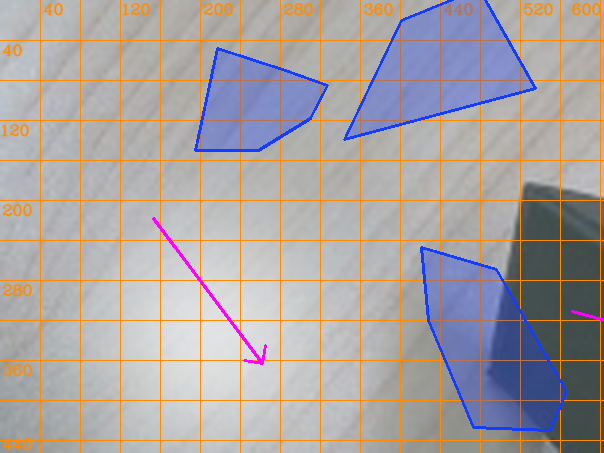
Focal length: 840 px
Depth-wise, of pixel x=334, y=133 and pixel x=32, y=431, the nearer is pixel x=32, y=431.
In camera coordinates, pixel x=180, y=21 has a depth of 0.127 metres.
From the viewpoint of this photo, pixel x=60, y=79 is 0.119 metres away.
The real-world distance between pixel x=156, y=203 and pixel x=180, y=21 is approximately 0.032 metres.
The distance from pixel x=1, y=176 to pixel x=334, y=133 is 0.048 metres.
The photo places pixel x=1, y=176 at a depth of 0.110 metres.
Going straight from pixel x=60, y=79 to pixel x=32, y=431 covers 0.051 metres.
